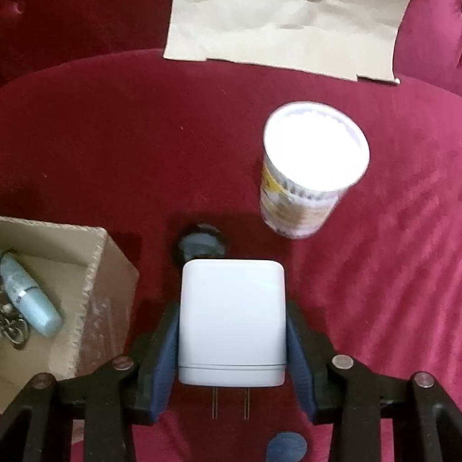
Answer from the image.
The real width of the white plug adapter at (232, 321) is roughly 4 cm.
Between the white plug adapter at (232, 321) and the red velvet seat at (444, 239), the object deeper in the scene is the red velvet seat.
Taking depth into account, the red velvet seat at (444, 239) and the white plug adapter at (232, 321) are 22 cm apart.
